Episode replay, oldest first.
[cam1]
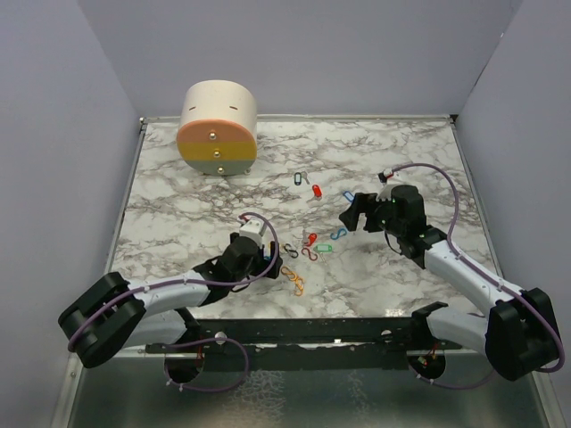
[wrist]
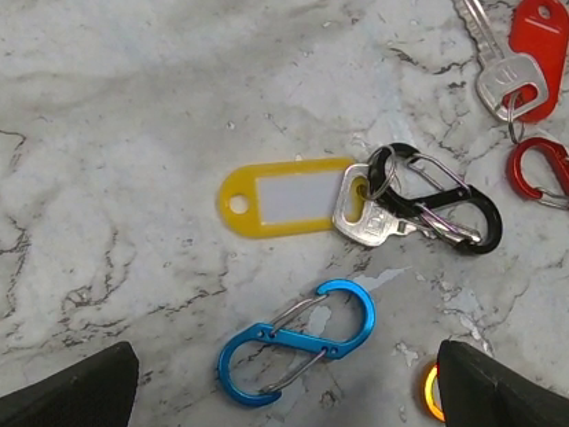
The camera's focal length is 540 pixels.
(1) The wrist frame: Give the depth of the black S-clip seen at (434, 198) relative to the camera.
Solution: 17.2 centimeters
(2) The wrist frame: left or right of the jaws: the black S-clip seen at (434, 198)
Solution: right
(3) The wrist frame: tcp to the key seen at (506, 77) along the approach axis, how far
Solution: 9.3 centimeters
